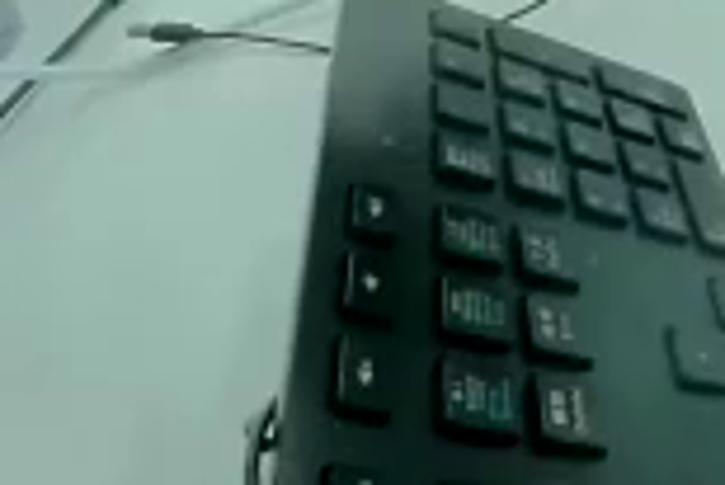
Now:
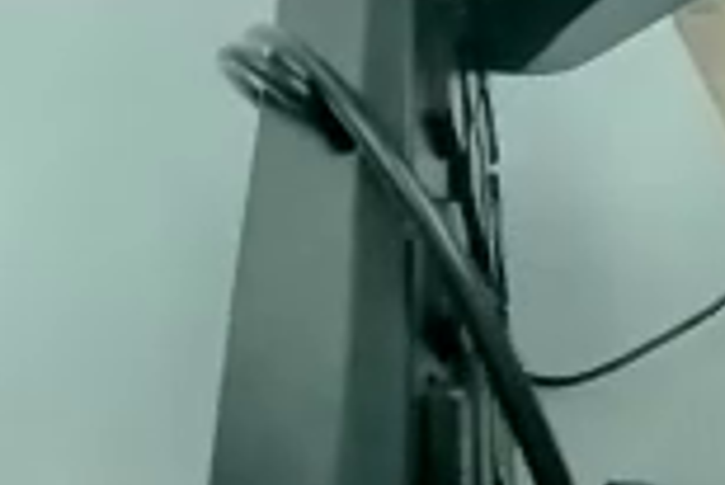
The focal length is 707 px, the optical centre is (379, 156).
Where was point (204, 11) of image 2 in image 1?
hidden
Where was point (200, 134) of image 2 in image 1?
hidden
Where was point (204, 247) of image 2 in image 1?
hidden
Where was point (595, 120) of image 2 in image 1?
out of view
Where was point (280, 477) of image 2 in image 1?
moved
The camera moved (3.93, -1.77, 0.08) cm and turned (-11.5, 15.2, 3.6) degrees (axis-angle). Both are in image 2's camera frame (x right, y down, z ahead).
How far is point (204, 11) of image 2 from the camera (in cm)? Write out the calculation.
Match in image 1: hidden, so can't triangulate
Depth by eye ≈ 26.4 cm
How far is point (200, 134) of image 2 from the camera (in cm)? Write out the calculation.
Match in image 1: hidden, so can't triangulate
Depth by eye ≈ 23.2 cm
